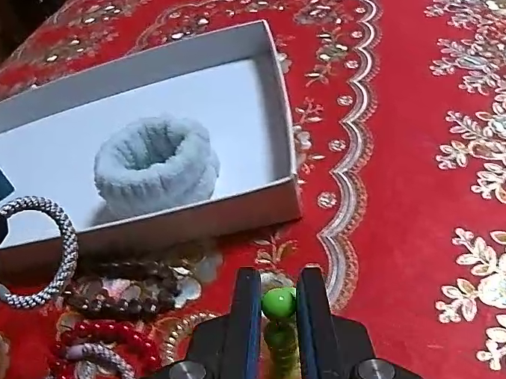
the fluffy white scrunchie aperture needed ... 3 inches
the fluffy white scrunchie @ (x=182, y=172) ↔ the white box @ (x=220, y=78) distance ... 7 inches
